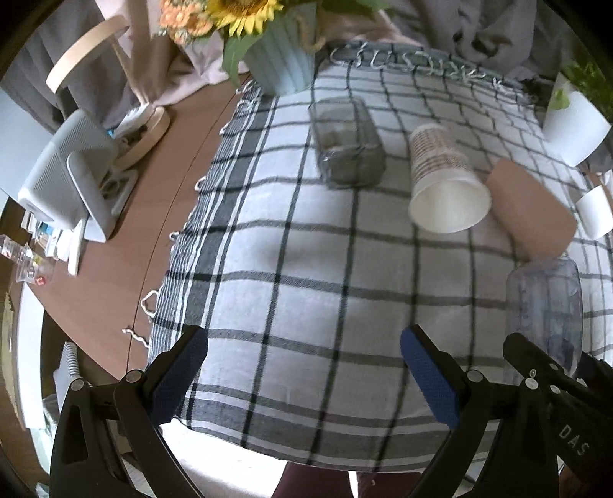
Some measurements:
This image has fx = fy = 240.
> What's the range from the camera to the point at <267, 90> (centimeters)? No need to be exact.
32 centimeters
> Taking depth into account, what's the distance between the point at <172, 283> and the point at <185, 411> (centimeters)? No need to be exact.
14 centimeters
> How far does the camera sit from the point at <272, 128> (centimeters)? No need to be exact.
29 centimeters
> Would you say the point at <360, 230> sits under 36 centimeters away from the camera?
yes
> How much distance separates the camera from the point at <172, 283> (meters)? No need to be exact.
0.23 meters
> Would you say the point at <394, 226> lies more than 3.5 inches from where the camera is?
yes
